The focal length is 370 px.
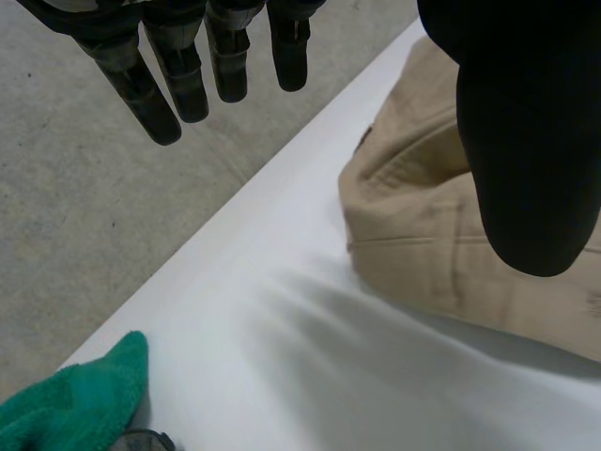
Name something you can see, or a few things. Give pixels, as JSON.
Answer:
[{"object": "grey floor", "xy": [95, 215]}]

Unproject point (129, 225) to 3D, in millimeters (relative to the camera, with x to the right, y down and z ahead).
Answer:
(-251, -5, 534)

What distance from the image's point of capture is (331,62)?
72.1 cm

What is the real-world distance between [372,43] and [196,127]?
43.1 centimetres

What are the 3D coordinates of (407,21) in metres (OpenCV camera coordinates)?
(0.233, -0.457, 0.806)

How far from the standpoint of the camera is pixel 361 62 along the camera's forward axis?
0.76 metres

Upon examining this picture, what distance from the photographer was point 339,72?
733 millimetres

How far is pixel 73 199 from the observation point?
0.49 m

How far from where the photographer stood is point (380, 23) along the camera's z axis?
769mm

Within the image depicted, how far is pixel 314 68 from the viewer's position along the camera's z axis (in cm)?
69.7

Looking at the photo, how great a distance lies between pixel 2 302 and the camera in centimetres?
47.1

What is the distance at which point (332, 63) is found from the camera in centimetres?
72.3

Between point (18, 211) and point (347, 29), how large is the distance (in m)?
0.65
